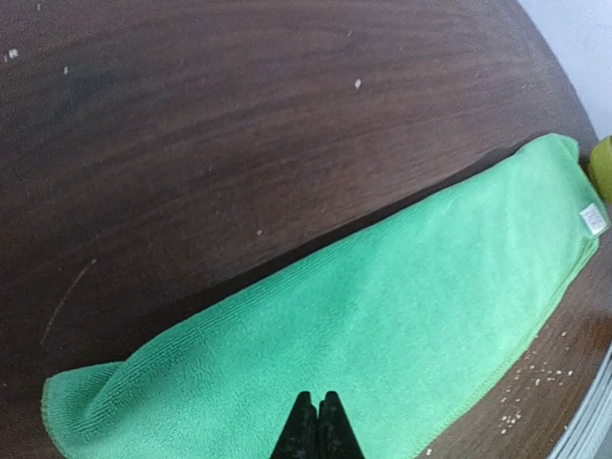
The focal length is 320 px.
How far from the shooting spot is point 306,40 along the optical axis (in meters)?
0.205

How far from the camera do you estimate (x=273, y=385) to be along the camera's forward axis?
149 mm

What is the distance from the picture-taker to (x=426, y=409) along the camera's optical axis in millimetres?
179

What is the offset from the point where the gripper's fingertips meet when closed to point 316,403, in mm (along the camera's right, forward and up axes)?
(0, 62, -34)

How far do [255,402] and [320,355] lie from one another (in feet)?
0.136

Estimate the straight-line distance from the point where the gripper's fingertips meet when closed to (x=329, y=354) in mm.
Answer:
69

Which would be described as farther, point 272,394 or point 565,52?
point 565,52

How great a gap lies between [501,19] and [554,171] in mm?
262

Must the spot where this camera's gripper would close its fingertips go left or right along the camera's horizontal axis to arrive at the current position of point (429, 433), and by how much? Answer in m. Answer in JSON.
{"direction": "right", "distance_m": 0.075}

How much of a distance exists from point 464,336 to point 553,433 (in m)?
0.215

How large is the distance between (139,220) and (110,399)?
88 mm

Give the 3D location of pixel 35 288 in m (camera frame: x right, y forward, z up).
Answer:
(-0.142, 0.121, -0.025)

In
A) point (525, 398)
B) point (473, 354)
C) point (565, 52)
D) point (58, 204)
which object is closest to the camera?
point (58, 204)

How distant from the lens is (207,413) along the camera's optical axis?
0.131m

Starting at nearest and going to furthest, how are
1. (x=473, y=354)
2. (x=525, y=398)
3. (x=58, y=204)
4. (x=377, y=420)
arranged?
(x=58, y=204) → (x=377, y=420) → (x=473, y=354) → (x=525, y=398)

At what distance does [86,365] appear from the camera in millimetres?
125

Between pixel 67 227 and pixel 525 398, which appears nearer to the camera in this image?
pixel 67 227

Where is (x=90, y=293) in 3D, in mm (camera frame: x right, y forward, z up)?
(-111, 133, -27)

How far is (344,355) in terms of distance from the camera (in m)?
0.165

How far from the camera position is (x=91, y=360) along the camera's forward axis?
0.415 feet

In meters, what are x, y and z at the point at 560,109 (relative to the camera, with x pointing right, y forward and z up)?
(0.366, 0.354, 0.192)

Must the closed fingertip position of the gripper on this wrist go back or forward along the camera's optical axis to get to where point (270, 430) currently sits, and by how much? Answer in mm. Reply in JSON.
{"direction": "forward", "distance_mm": 50}

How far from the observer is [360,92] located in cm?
21.3

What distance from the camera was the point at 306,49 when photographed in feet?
0.668

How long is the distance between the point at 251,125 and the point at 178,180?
0.177 ft

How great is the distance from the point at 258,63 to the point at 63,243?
160mm

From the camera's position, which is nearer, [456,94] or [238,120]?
[238,120]
